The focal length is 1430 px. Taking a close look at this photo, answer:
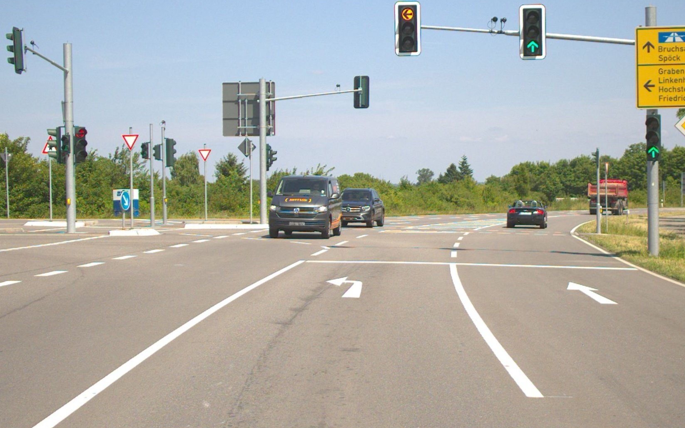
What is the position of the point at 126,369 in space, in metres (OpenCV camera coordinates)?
(-1.82, 1.30, 12.03)

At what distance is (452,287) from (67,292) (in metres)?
6.03

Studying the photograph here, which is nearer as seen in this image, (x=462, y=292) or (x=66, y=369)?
(x=66, y=369)

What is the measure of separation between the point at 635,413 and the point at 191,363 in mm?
4201

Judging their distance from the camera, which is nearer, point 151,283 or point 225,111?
point 151,283

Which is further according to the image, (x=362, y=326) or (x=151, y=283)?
(x=151, y=283)

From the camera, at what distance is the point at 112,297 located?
2004 cm

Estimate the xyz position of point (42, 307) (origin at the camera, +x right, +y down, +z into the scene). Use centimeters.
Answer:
(-384, 119, 1830)

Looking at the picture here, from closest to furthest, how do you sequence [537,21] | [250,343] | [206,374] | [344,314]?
[206,374] → [250,343] → [344,314] → [537,21]

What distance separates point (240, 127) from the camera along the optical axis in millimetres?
59983

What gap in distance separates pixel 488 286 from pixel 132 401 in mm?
13335

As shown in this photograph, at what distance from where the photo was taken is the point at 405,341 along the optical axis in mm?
14361

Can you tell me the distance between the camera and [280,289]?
71.9ft

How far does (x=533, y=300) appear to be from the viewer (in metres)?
20.5

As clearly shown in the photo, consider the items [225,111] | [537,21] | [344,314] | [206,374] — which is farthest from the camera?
[225,111]

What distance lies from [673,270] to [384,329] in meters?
14.5

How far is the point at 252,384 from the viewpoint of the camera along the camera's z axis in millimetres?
11136

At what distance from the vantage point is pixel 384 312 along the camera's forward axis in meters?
17.9

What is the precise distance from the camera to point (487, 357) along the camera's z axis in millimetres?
13274

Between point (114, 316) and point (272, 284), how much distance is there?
19.7 ft

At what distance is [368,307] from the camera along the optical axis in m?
18.6

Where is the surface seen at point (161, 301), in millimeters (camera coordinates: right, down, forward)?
(-2458, 1184, 19382)

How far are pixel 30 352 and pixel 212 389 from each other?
317 centimetres
